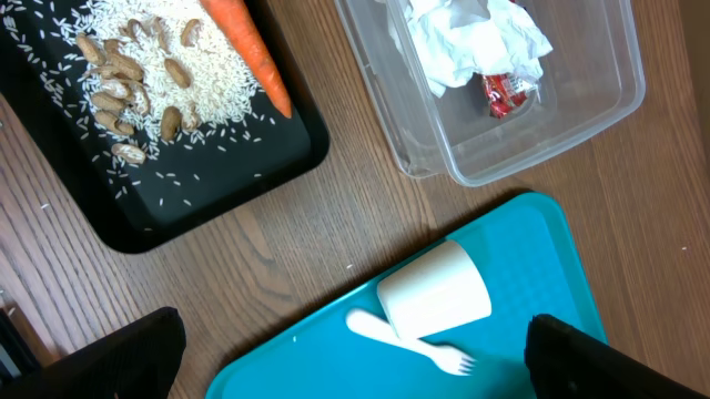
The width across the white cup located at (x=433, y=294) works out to 3.5 inches.
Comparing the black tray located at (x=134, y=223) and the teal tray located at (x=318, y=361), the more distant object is the teal tray.
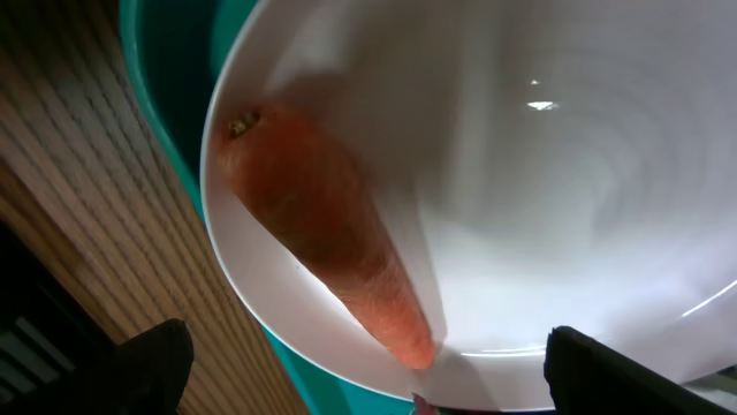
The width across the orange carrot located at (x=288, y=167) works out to 1.0 inches.
